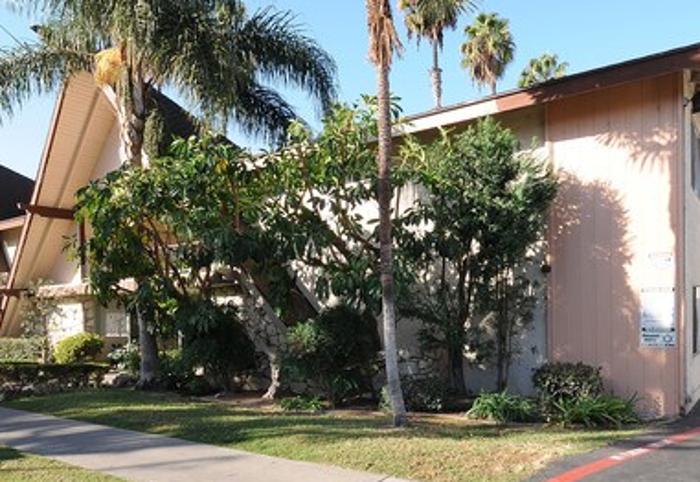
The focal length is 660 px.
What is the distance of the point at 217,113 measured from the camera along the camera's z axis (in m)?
12.9

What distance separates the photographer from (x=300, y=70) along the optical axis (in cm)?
1456

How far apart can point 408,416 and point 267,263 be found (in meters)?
3.49

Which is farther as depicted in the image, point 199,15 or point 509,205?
point 199,15

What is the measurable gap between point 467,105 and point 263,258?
423cm

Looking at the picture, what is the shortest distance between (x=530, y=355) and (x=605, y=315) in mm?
1385

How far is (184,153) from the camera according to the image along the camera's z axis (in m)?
11.2

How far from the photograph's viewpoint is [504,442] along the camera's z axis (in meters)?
7.64

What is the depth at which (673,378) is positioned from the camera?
9236 millimetres

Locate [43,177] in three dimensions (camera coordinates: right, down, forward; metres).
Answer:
(-8.49, -1.75, 18.03)

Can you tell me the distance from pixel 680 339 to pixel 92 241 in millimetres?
9809

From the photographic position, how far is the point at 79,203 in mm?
12147

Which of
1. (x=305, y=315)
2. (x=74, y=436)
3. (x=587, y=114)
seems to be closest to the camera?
(x=74, y=436)

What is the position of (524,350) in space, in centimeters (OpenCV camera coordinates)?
(282, 177, 1060)

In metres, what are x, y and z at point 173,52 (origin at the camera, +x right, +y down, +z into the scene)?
(-3.33, -3.55, 12.37)

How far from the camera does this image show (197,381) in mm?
12877

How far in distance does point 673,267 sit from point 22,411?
33.8 ft

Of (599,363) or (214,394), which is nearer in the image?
(599,363)

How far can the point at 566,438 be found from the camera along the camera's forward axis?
310 inches

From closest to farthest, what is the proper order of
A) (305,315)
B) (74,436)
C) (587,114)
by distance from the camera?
(74,436), (587,114), (305,315)

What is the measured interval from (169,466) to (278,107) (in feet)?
32.8

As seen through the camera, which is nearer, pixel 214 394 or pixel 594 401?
pixel 594 401

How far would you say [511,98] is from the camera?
10330 mm
